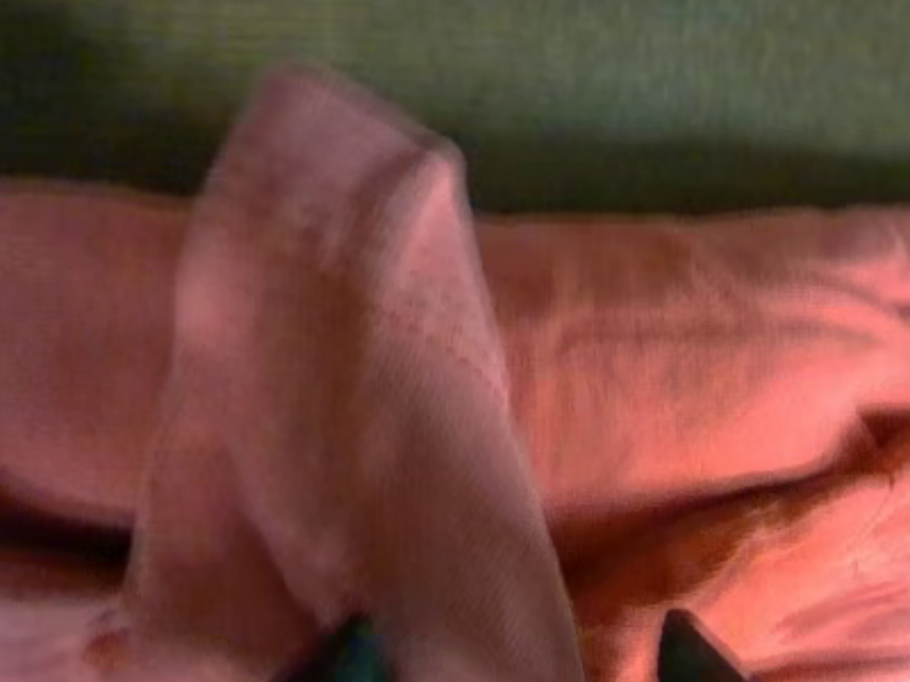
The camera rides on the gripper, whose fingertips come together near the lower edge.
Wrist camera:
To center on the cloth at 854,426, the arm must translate right.
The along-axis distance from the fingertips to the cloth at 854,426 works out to 8.7 centimeters.
